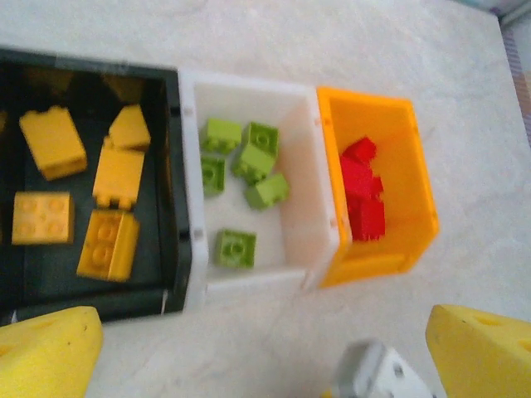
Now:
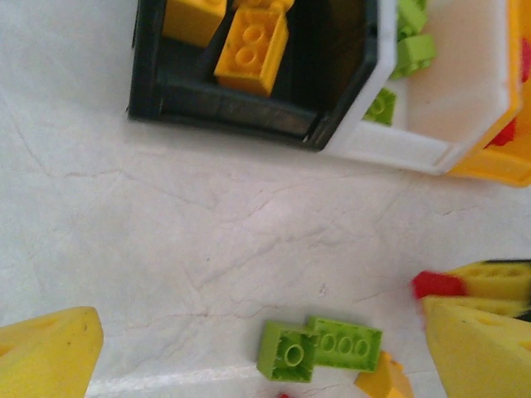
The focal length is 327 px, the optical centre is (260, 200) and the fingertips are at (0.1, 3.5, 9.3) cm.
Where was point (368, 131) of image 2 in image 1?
[218, 290]
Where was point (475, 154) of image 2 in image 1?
[334, 272]
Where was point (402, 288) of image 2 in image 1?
[300, 391]
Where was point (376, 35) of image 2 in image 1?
[188, 236]
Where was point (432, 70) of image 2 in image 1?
[292, 199]
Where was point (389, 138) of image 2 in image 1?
[242, 287]
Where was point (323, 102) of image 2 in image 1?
[168, 280]
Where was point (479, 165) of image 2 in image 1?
[346, 275]
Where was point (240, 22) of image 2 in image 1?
[94, 223]
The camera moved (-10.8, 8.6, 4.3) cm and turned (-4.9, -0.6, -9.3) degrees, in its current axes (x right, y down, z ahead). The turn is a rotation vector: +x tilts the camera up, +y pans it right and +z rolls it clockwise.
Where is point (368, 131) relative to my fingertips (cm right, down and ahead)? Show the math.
Match in image 1: (218, 290)
Lens distortion: small
With the camera's turn undone = (218, 290) rotated by (4.9, 0.6, 9.3) degrees = (211, 253)
Disparity in x = 211 - 368 = -157 px
Pixels from centre = 211 - 260 = -49 px
Depth = (focal length * move right - pixels from centre * move ahead) / disparity = (327 * (-10.8) - (-49) * 4.3) / (-157) = (-3531.6 - (-210.7)) / (-157) = -3320.9 / (-157) = 21.2 cm
Right of the camera = (x - centre x) * depth / focal length = (368 - 260) * 21.2 / 327 = 7.0 cm
Down from the camera = (y - centre y) * depth / focal length = (131 - 200) * 21.2 / 327 = -4.5 cm
Offset = (right, down, depth) - fingertips = (7.0, -4.5, 21.2) - (0.1, 3.5, 9.3) = (6.9, -8.0, 11.9) cm
Would the fingertips close on that exact spot? no
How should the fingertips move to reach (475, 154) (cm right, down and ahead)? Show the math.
Match in image 1: (334, 272)
Lens distortion: small
With the camera's turn undone = (334, 272) rotated by (4.9, 0.6, 9.3) degrees = (326, 254)
Disparity in x = 326 - 475 = -149 px
Pixels from centre = 326 - 260 = 66 px
Depth = (focal length * move right - pixels from centre * move ahead) / disparity = (327 * (-10.8) - 66 * 4.3) / (-149) = (-3531.6 - 283.8) / (-149) = -3815.4 / (-149) = 25.6 cm
Right of the camera: about 17.1 cm
Down from the camera: about -3.6 cm
Offset = (right, down, depth) - fingertips = (17.1, -3.6, 25.6) - (0.1, 3.5, 9.3) = (17.0, -7.1, 16.3) cm
Would the fingertips close on that exact spot? no
